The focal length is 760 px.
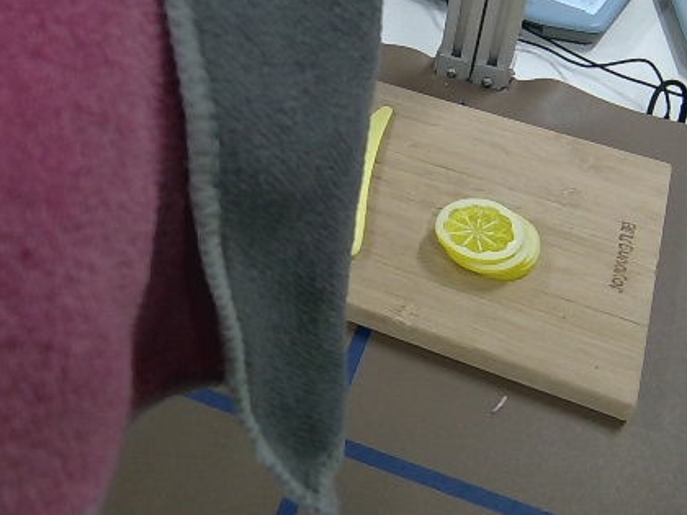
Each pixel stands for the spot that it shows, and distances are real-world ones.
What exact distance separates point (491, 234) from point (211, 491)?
237 mm

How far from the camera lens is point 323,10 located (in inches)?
5.72

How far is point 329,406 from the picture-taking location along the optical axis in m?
0.181

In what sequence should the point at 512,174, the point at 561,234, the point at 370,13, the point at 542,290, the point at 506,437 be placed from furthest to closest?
1. the point at 512,174
2. the point at 561,234
3. the point at 542,290
4. the point at 506,437
5. the point at 370,13

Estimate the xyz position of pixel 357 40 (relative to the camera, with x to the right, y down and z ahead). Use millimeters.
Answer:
(3, -44, 150)

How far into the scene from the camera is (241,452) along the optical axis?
0.429 meters

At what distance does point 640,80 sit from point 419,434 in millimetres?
578

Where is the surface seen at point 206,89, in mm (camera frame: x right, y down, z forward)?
(-25, -30, 135)

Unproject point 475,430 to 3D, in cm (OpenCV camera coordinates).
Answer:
(7.6, 10.0, 44.5)

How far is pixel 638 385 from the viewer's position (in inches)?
17.85

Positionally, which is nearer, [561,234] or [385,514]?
[385,514]

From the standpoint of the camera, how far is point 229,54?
137 mm

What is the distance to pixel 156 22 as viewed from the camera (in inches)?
4.95

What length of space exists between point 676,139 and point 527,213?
190 mm

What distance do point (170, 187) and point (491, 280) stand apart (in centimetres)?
38.6

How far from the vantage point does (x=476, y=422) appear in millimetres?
448

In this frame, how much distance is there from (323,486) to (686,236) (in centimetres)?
46.1

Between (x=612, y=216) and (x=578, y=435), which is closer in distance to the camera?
(x=578, y=435)

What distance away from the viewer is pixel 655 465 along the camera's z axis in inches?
17.18

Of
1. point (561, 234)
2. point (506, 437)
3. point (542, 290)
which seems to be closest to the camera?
point (506, 437)

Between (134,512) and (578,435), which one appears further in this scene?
(578,435)

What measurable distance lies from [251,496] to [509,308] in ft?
0.645

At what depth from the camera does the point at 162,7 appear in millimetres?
127
